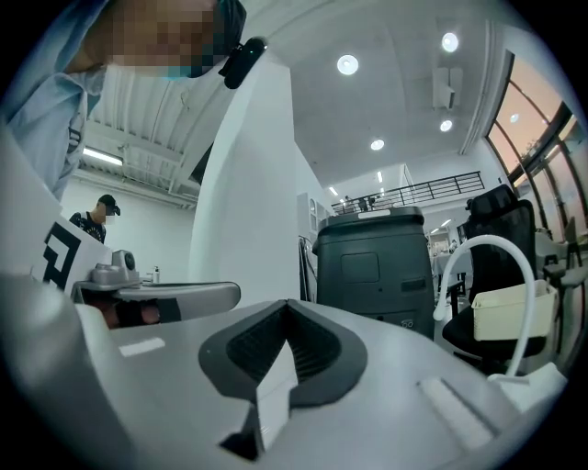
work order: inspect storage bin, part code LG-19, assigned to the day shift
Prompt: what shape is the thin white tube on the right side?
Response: it's bent over in an arch, like an upside-down u.

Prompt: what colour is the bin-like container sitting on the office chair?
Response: it's a cream or pale yellowish colour.

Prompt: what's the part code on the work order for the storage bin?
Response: the part code is LG-19.

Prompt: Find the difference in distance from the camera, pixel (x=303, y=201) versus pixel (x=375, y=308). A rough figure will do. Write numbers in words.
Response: one hundred sixty-eight centimetres

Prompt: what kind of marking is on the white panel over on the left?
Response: it has a bold, blocky black logo made of angular lines.

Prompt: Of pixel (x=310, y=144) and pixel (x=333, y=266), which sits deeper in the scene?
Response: pixel (x=310, y=144)

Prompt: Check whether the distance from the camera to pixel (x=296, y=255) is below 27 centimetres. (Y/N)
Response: N

